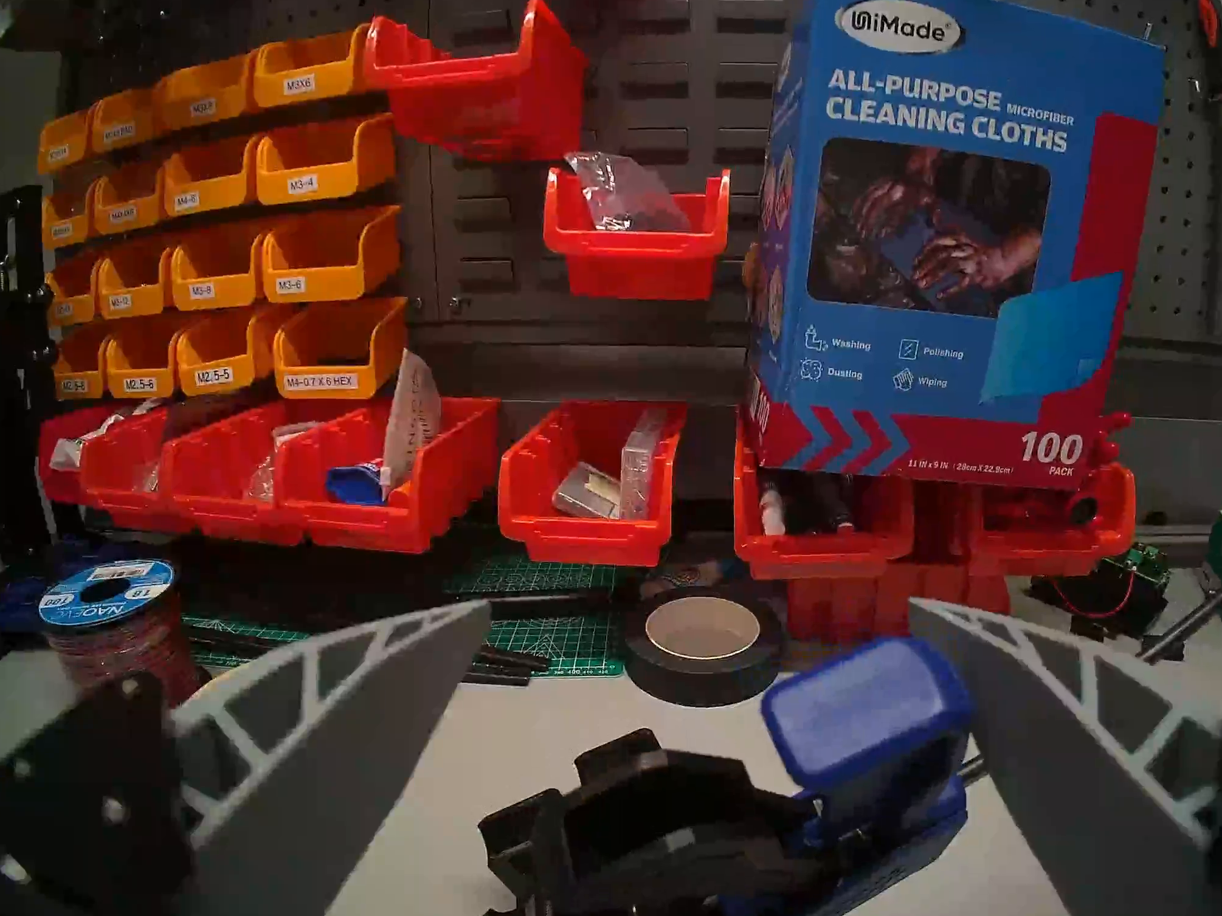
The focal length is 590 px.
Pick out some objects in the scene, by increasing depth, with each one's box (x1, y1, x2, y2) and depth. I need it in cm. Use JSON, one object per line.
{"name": "red plastic bin", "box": [544, 168, 730, 300], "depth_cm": 33.4}
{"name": "red plastic bin", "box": [733, 414, 914, 580], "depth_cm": 34.7}
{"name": "clear plastic bag", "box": [565, 152, 690, 233], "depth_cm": 35.7}
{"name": "red plastic bin", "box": [498, 402, 686, 567], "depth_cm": 37.4}
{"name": "red plastic bin", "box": [80, 407, 191, 533], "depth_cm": 38.6}
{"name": "black tape roll", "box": [624, 587, 785, 707], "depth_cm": 38.6}
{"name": "red plastic bin", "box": [161, 399, 351, 545], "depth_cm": 38.8}
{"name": "red plastic bin", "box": [275, 398, 500, 553], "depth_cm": 40.4}
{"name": "green cutting mat", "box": [446, 554, 624, 677], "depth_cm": 42.2}
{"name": "orange plastic bin", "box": [257, 114, 395, 204], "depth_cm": 44.8}
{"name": "orange plastic bin", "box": [258, 205, 400, 301], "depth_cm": 46.5}

